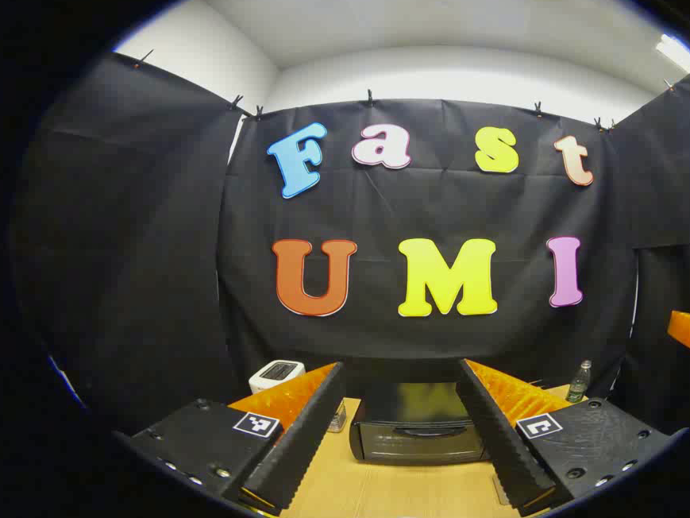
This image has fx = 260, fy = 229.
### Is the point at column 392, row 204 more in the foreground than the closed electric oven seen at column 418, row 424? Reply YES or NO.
NO.

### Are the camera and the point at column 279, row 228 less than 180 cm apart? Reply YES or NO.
YES.

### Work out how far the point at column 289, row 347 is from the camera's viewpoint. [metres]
0.816 m.

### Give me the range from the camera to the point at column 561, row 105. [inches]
24.5 in.

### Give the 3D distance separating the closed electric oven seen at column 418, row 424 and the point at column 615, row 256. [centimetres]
93.6 cm.

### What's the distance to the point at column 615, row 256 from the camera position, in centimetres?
51.7 cm.

